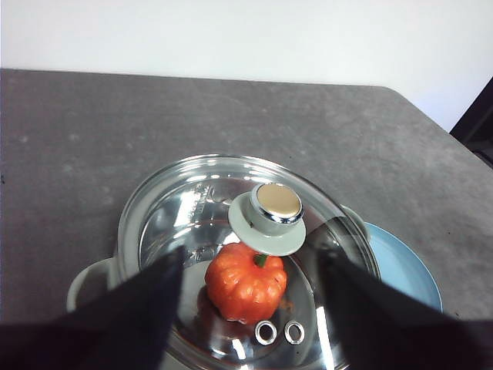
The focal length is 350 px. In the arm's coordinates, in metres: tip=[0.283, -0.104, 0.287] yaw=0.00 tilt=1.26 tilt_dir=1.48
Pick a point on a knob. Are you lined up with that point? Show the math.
Knob: pixel (271, 214)
Where the gripper would land, going straight down: below the image
Error right in the image ≈ 0.037 m
Error up in the image ≈ 0.111 m
Image right, in the arm's axes = (cos(yaw), sin(yaw)) = (cos(0.00), sin(0.00)) = (1.000, 0.000)
Image up, in the arm's axes = (-sin(yaw), cos(yaw)) = (0.000, 1.000)
Move = error right × image right + error up × image up = 0.037 × (1.000, 0.000) + 0.111 × (0.000, 1.000) = (0.037, 0.111) m
Goal = tip + move = (0.283, -0.104) + (0.037, 0.111) = (0.320, 0.007) m
Distance to move = √(0.037² + 0.111²) = 0.117 m
Lined up (within 0.02 m)? 0.117 ≥ 0.02, so no
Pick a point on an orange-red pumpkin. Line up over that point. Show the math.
Orange-red pumpkin: pixel (245, 281)
Where the gripper would land, going straight down: below the image
Error right in the image ≈ 0.039 m
Error up in the image ≈ 0.109 m
Image right, in the arm's axes = (cos(yaw), sin(yaw)) = (cos(0.00), sin(0.00)) = (1.000, 0.000)
Image up, in the arm's axes = (-sin(yaw), cos(yaw)) = (0.000, 1.000)
Move = error right × image right + error up × image up = 0.039 × (1.000, 0.000) + 0.109 × (0.000, 1.000) = (0.039, 0.109) m
Goal = tip + move = (0.283, -0.104) + (0.039, 0.109) = (0.322, 0.005) m
Distance to move = √(0.039² + 0.109²) = 0.116 m
Lined up to begin with (within 0.02 m)? 0.116 ≥ 0.02, so no
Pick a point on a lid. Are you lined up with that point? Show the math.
Lid: pixel (192, 208)
Where the gripper would land, going straight down: below the image
Error right in the image ≈ -0.021 m
Error up in the image ≈ 0.189 m
Image right, in the arm's axes = (cos(yaw), sin(yaw)) = (cos(0.00), sin(0.00)) = (1.000, 0.000)
Image up, in the arm's axes = (-sin(yaw), cos(yaw)) = (0.000, 1.000)
Move = error right × image right + error up × image up = -0.021 × (1.000, 0.000) + 0.189 × (0.000, 1.000) = (-0.021, 0.189) m
Goal = tip + move = (0.283, -0.104) + (-0.021, 0.189) = (0.262, 0.085) m
Distance to move = √((-0.021)² + 0.189²) = 0.190 m
Lined up (within 0.02 m)? 0.190 ≥ 0.02, so no
